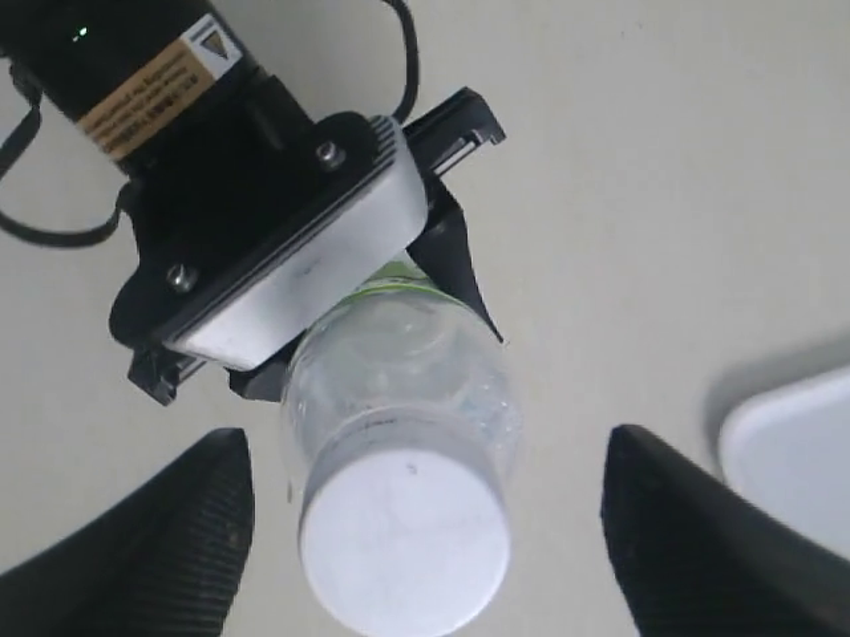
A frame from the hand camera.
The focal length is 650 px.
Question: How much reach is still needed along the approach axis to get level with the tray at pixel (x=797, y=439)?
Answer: 21.3 cm

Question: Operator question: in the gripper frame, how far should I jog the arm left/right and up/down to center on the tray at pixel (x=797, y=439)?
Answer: Right: 20.9 cm and down: 13.1 cm

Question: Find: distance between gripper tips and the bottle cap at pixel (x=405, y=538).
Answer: 1.1 cm

